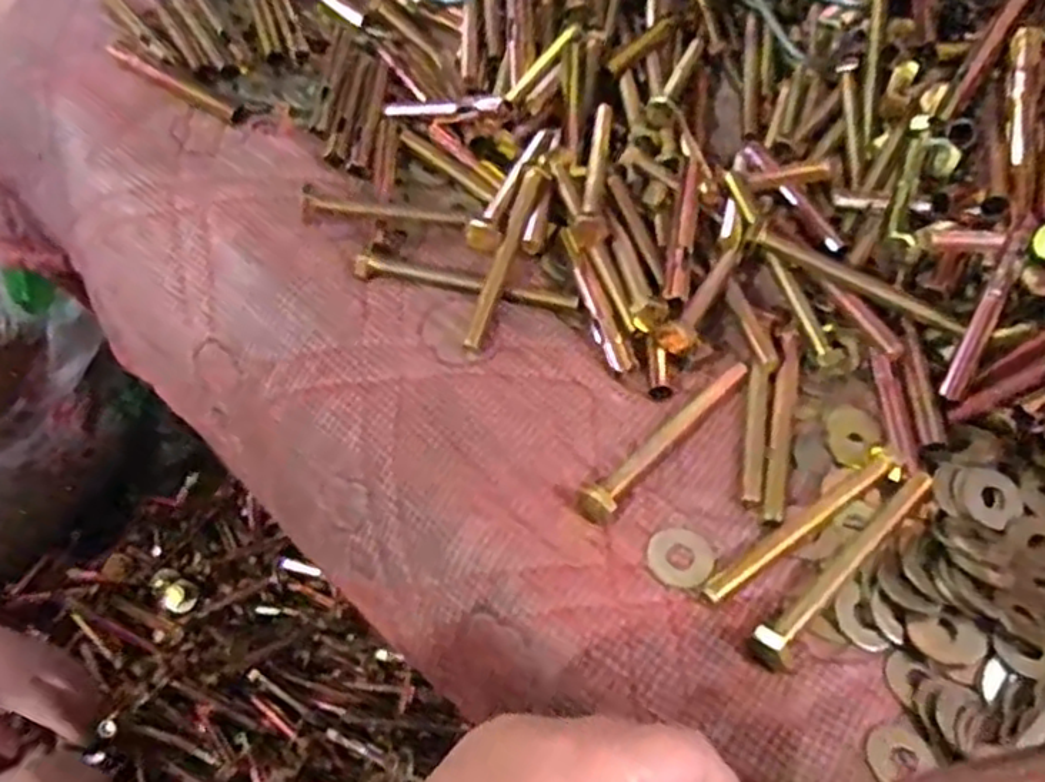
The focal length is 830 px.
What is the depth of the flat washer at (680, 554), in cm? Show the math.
Edge pixels: (644, 557), (716, 557)
True span ≈ 2.7 cm
Span in pixels = 716 - 644 = 72 px
Depth = focal length * true span / span in pixels = 830 * 2.7 / 72 = 31.1 cm
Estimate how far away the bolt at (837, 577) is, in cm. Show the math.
Edge pixels: (921, 471), (760, 659)
True span ≈ 9.4 cm
Span in pixels = sqrt((921 - 760)^2 + (659 - 471)^2) = 248 px
Depth = focal length * true span / span in pixels = 830 * 9.4 / 248 = 31.5 cm
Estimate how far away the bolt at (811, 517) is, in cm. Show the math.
Edge pixels: (706, 598), (893, 456)
True span ≈ 9.2 cm
Span in pixels = sqrt((893 - 706)^2 + (598 - 456)^2) = 235 px
Depth = focal length * true span / span in pixels = 830 * 9.2 / 235 = 32.5 cm
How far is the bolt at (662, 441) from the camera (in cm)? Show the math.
Edge pixels: (585, 517), (741, 362)
True span ≈ 9.2 cm
Span in pixels = sqrt((741 - 585)^2 + (517 - 362)^2) = 220 px
Depth = focal length * true span / span in pixels = 830 * 9.2 / 220 = 34.7 cm
